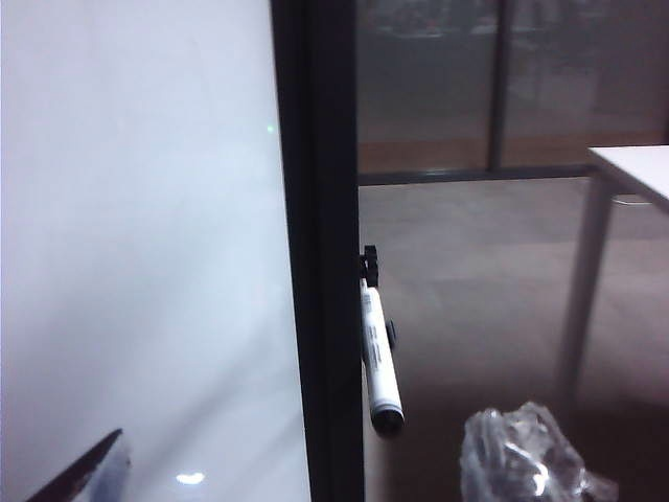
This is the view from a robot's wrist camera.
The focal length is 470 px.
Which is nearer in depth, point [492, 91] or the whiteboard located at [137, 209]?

The whiteboard located at [137, 209].

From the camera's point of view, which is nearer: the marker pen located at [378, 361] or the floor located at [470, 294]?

The marker pen.

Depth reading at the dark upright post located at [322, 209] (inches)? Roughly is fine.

9 inches.

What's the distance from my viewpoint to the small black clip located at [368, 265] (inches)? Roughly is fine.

10 inches.

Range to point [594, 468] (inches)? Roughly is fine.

46 inches.

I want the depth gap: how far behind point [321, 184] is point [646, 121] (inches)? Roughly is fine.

103 inches.

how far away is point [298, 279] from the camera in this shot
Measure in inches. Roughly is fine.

10 inches.

